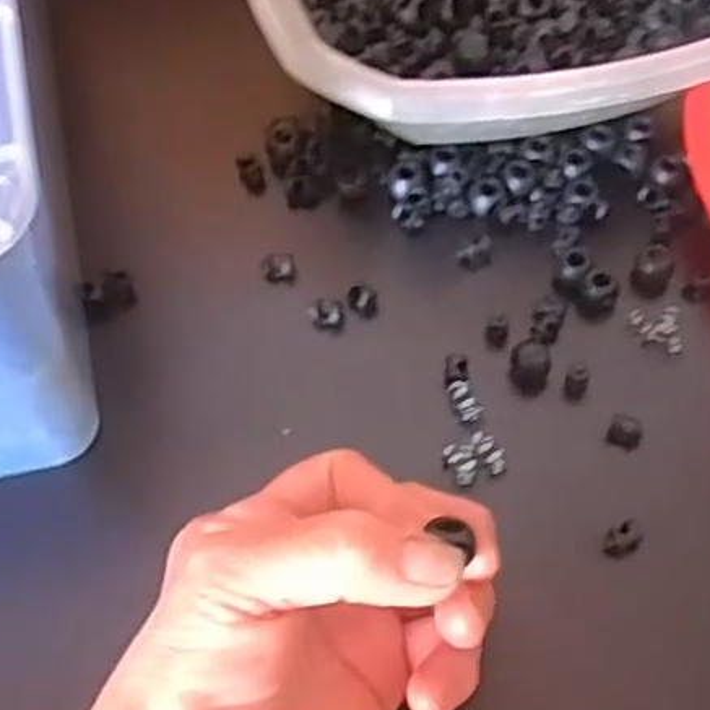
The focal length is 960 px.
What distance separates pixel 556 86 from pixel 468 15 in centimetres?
6.9

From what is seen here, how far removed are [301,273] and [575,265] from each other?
11.0 cm

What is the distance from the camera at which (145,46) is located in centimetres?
47.9

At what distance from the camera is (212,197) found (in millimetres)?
422

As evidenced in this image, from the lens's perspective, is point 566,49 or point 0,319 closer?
point 0,319

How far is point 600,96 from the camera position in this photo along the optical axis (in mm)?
341

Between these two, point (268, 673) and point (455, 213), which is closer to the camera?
point (268, 673)

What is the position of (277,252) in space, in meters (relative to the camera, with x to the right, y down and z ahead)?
(-0.030, -0.040, 0.402)

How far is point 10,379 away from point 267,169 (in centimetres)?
16.4

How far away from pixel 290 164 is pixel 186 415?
0.369 ft

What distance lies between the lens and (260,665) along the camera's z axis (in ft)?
0.787

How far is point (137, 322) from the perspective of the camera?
0.388 metres

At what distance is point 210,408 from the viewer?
39.4 centimetres

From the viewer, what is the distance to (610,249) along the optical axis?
386mm

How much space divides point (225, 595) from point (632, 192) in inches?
9.82

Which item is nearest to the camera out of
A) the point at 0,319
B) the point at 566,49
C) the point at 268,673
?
the point at 268,673

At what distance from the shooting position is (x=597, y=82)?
1.113 ft

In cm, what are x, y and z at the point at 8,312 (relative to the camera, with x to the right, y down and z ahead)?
(-9.0, -1.0, 27.2)

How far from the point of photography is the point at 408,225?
1.307ft

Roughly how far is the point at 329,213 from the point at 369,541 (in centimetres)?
20.4

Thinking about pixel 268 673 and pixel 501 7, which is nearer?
pixel 268 673

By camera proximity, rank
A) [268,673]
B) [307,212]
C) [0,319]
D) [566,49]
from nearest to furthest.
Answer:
1. [268,673]
2. [0,319]
3. [566,49]
4. [307,212]

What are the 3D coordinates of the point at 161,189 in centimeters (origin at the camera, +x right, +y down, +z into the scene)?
(-7.8, -6.7, 42.4)
